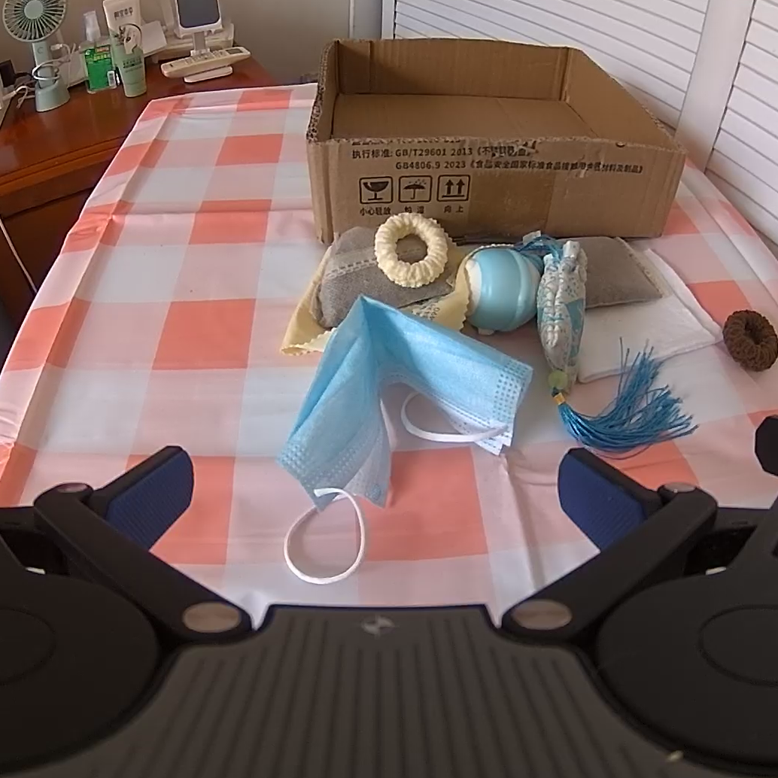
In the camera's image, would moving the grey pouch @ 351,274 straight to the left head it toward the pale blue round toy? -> no
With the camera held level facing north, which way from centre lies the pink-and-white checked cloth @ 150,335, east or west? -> west
